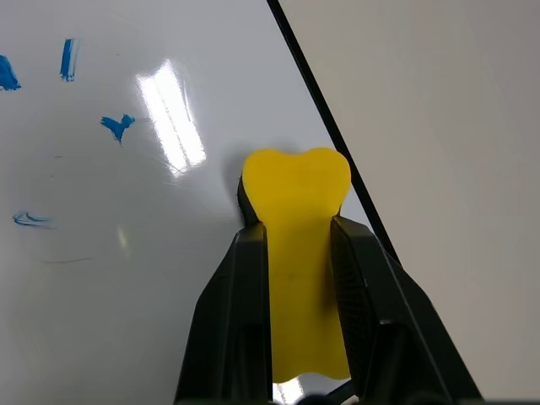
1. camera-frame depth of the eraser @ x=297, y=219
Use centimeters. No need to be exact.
10
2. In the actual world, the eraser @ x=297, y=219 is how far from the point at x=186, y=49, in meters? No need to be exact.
0.07
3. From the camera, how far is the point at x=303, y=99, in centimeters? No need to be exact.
12
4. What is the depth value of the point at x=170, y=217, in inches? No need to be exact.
4
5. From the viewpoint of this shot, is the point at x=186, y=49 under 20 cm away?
yes
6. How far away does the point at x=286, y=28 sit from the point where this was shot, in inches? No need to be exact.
5
